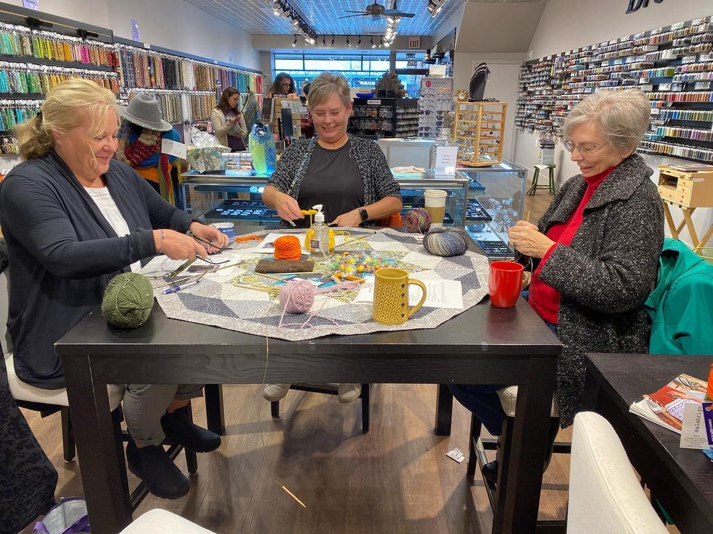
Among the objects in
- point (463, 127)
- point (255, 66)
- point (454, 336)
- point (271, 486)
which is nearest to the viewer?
point (454, 336)

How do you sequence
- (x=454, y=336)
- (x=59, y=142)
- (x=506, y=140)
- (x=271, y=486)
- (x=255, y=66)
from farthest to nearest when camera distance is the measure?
1. (x=255, y=66)
2. (x=506, y=140)
3. (x=271, y=486)
4. (x=59, y=142)
5. (x=454, y=336)

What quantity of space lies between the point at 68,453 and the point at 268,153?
234 cm

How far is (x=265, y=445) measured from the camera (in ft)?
7.52

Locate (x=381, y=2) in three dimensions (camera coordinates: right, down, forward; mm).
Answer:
(549, -5723, 10891)

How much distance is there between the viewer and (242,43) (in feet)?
48.3

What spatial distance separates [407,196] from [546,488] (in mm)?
2166

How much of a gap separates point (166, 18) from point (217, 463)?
9.02 m

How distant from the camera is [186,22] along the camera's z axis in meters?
9.97

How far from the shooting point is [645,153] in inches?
228

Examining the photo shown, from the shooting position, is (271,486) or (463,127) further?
(463,127)

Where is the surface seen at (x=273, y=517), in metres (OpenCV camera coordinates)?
(-0.31, 0.93, 1.88)

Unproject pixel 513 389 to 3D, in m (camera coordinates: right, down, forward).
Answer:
(0.46, 0.36, 1.48)

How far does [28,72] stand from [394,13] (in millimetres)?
5375

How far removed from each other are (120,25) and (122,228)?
22.3 feet

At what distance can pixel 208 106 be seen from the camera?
1068 centimetres

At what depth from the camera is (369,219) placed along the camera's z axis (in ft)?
8.25

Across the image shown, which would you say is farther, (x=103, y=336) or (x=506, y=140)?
(x=506, y=140)

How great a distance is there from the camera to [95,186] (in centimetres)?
176

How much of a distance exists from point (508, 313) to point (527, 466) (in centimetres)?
41

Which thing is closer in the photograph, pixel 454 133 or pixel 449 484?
pixel 449 484

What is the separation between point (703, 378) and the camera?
1.14 m

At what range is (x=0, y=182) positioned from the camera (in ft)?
5.32
